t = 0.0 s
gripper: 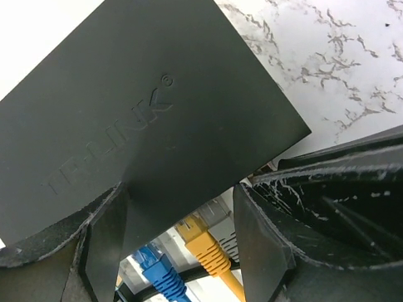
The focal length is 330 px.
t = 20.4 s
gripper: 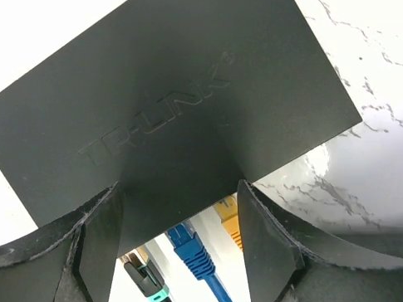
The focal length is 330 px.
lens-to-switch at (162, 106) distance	14.7 centimetres.
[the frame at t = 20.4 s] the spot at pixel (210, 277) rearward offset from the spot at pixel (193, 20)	3.1 centimetres.
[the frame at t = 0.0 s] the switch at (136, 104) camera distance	14.4 centimetres.
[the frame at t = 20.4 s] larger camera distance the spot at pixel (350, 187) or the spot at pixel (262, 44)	The spot at pixel (350, 187).
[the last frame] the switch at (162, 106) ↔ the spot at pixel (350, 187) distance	10.6 centimetres.
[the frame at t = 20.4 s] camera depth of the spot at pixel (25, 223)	18.7 centimetres.
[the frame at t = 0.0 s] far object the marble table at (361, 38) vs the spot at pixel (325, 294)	The marble table at (361, 38).
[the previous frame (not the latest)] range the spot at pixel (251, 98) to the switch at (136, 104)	5.0 centimetres.
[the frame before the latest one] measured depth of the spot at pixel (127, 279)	18.7 centimetres.
